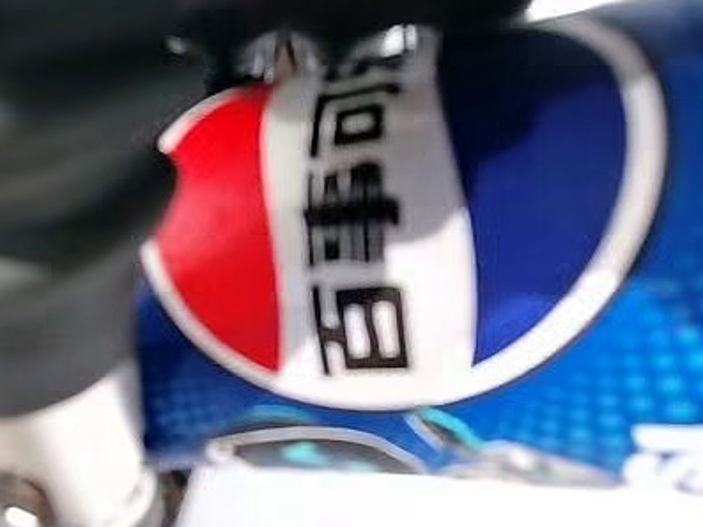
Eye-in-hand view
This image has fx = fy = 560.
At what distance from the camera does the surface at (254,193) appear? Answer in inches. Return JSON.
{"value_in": 2.9}
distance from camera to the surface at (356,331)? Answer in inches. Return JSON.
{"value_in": 2.6}
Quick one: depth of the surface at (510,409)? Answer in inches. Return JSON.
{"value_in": 2.6}
